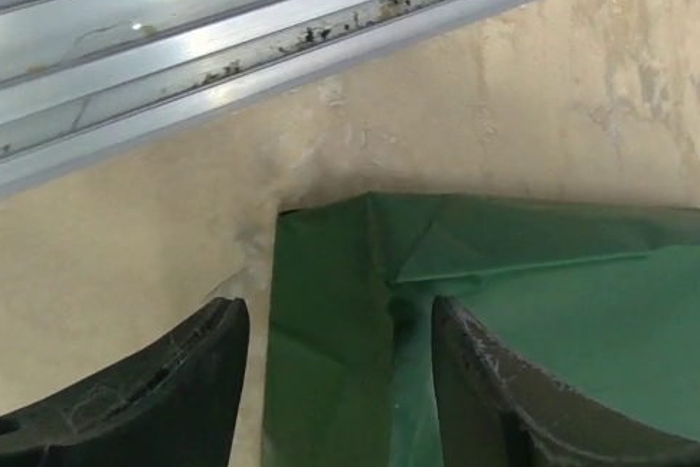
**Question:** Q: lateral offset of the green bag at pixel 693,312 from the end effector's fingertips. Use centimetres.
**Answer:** 11.5 centimetres right.

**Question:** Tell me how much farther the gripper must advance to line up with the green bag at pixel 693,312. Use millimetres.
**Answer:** Roughly 29 millimetres.

